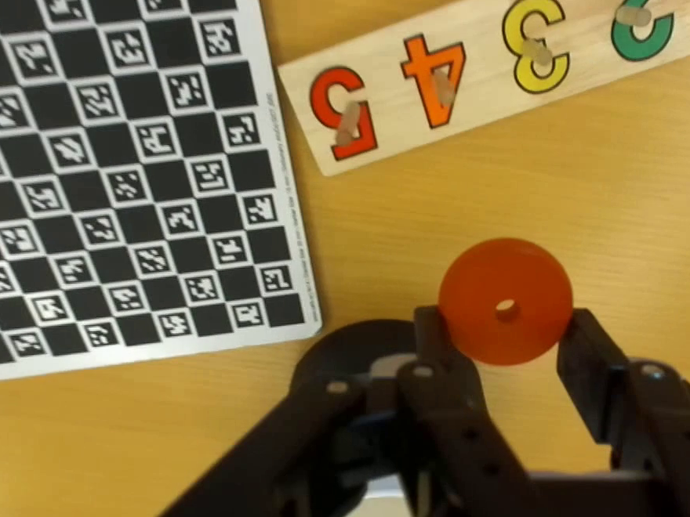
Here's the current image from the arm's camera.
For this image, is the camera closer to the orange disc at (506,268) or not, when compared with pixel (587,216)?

yes

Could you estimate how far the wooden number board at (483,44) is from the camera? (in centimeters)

24.6 cm

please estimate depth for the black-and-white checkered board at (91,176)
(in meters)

0.285 m

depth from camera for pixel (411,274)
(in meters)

0.315 m

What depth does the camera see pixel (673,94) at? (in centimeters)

26.1 cm

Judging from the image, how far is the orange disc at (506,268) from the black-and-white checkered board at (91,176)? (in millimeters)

213 mm

